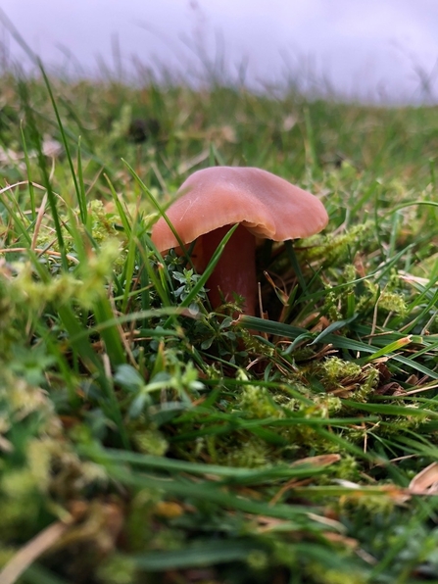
Input: Let me know the depth of the mushroom stem.
Output: ~18.1cm
Input: What's the distance between the mushroom stem at (232, 267) and the pink mushroom cap at (228, 210)?
Output: ~2.7cm
Input: Estimate how far from the lens the pink mushroom cap at (228, 210) is.
Output: ~15.8cm
Input: Determine the physical width of the pink mushroom cap at (228, 210).
Output: ~4.7cm
Input: For a two-finger grasp, how wide is the mushroom stem?
Output: ~1.3cm
